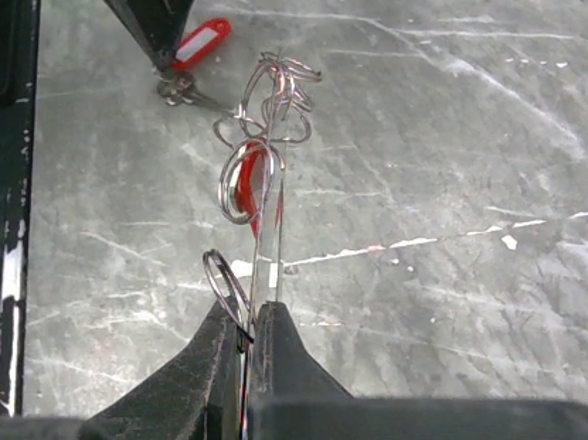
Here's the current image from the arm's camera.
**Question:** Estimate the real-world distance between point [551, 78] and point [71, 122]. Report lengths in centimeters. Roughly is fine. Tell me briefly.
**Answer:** About 29 centimetres apart.

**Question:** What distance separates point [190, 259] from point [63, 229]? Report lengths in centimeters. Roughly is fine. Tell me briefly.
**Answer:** Close to 8 centimetres.

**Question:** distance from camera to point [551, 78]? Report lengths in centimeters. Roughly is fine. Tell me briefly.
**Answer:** Roughly 37 centimetres.

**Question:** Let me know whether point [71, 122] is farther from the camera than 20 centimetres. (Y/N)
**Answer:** Y

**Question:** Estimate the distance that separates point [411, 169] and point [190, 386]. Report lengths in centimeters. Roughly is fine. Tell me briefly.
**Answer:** Around 27 centimetres.

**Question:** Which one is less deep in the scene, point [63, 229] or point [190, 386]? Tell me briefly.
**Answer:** I'd say point [190, 386].

